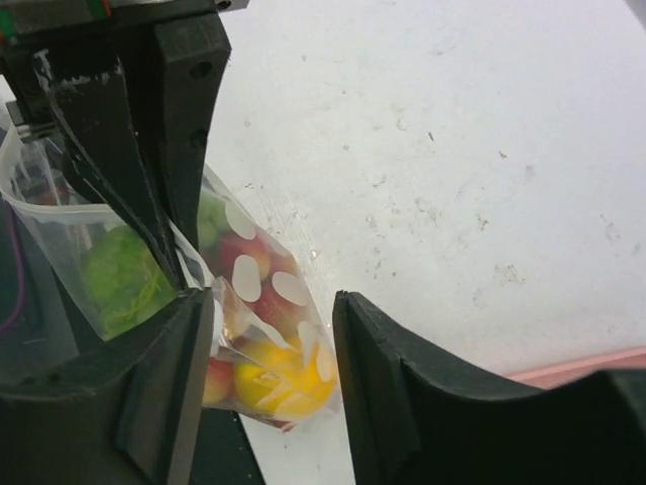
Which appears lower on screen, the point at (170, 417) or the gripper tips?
The point at (170, 417)
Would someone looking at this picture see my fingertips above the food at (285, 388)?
Yep
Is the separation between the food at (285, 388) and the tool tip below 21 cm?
Yep
